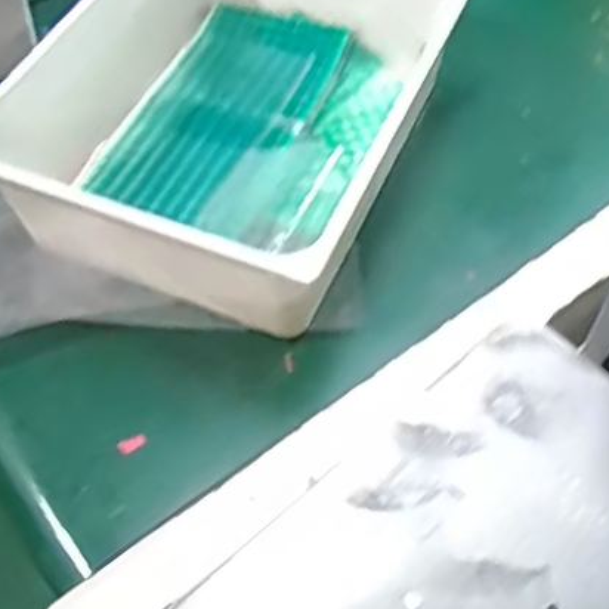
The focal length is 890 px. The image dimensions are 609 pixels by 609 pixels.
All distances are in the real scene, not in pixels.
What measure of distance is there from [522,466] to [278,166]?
35.4 cm

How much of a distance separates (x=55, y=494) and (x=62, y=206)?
18.9cm

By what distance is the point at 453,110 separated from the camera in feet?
2.591

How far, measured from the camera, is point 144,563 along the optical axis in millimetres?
568

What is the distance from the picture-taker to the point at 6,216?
719 millimetres

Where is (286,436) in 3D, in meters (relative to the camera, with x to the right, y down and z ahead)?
(-0.012, 0.088, 0.602)

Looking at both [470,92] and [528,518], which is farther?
[470,92]

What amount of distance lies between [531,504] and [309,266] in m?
0.199

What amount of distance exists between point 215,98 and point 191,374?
268 millimetres

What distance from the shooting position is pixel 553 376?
1.576 ft

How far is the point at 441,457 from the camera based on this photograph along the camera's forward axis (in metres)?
0.457

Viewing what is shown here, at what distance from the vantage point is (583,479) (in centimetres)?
45.1

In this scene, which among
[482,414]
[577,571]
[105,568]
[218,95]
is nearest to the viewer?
[577,571]

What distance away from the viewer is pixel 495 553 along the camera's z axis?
0.430 m

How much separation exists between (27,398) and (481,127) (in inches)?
17.41

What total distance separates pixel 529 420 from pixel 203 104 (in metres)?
0.438

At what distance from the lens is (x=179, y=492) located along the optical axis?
1.908ft

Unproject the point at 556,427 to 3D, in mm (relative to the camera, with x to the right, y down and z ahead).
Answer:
(131, 64, 465)

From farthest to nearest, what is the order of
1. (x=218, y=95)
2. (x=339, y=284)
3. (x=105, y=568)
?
(x=218, y=95) → (x=339, y=284) → (x=105, y=568)

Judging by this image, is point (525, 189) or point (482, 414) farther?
point (525, 189)

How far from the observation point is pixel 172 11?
31.03 inches

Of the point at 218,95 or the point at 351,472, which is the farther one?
the point at 218,95

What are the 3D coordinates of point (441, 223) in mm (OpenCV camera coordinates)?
(113, -67, 733)
